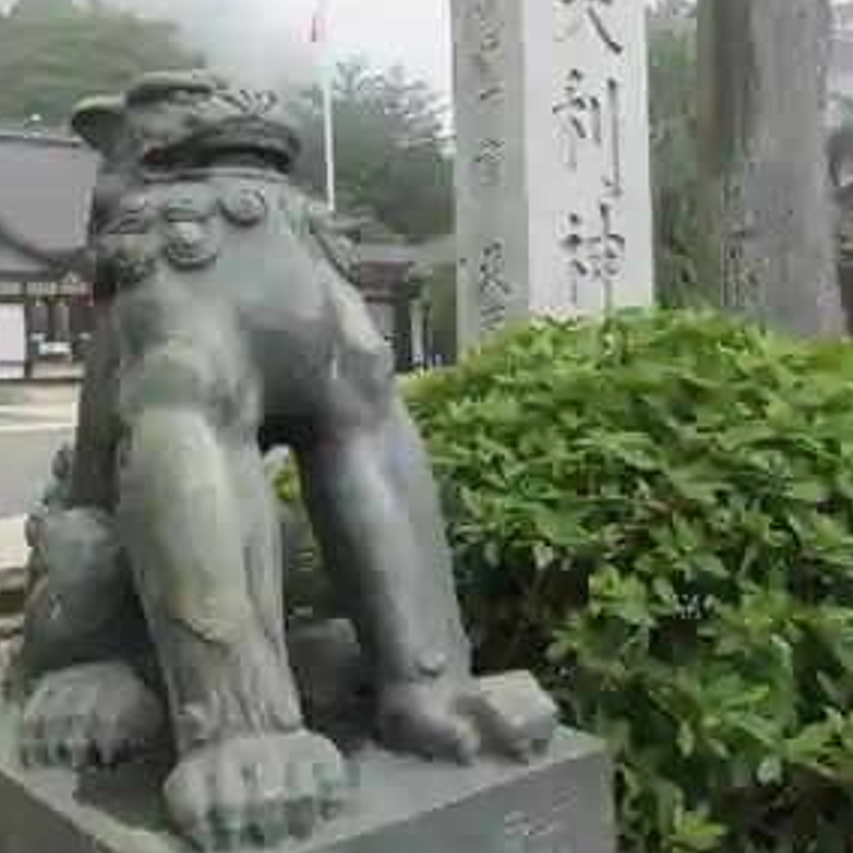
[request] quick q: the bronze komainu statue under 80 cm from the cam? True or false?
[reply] false
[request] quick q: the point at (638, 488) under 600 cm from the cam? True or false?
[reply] true
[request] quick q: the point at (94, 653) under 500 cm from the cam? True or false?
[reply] true
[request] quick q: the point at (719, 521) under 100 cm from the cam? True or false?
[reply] false
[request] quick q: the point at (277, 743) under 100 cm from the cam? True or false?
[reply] false
